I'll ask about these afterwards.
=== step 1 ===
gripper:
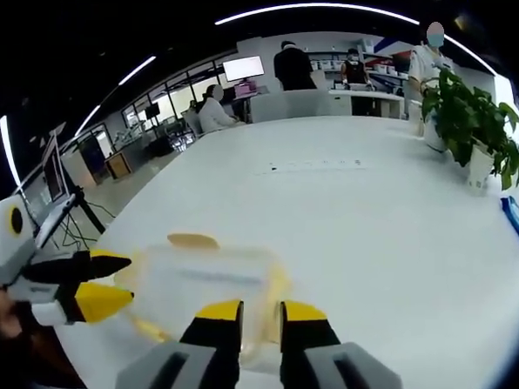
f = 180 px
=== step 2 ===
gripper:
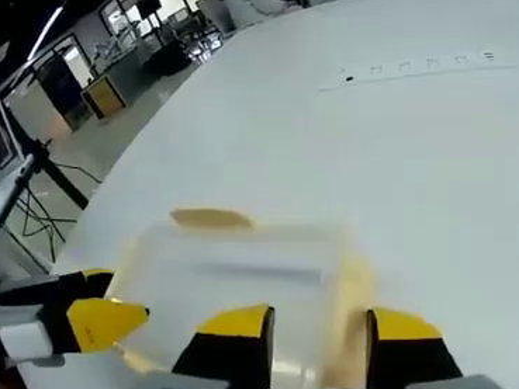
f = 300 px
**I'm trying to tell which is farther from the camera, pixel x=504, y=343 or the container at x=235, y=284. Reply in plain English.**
The more distant is the container at x=235, y=284.

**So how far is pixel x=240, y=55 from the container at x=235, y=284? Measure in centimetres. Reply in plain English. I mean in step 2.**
Best guess: 65.0 cm.

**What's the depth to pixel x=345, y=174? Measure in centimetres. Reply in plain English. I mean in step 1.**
Close to 36.3 cm.

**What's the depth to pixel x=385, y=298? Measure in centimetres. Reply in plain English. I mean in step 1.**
Depth: 14.1 cm.

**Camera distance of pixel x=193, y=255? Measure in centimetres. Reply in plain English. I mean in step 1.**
Depth: 26.3 cm.

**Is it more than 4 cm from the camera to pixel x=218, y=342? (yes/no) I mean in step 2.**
yes

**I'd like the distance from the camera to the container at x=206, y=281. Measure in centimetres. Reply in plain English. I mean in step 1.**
I'd say 21.8 cm.

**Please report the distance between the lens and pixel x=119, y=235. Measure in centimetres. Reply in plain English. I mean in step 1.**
36.3 cm, roughly.

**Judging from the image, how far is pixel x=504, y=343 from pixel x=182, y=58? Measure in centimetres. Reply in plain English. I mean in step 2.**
approx 436.8 cm

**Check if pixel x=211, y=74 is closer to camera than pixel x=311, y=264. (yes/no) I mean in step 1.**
no

